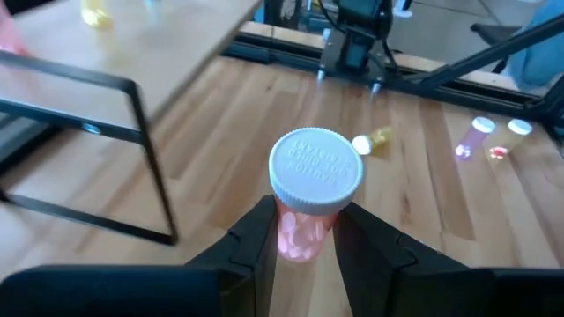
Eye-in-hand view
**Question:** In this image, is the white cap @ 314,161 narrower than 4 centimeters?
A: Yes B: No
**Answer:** A

